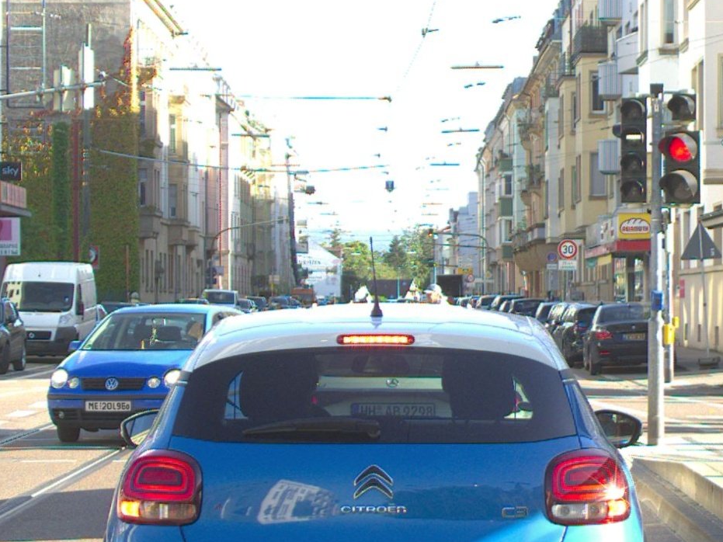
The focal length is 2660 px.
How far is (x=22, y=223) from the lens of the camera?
75.7 m

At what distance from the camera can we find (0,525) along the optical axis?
18060 mm

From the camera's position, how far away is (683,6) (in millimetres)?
76193

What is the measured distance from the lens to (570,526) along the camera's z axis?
778 centimetres

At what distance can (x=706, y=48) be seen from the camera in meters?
74.6

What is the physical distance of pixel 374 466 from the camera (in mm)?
7812

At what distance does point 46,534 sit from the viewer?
1719 cm
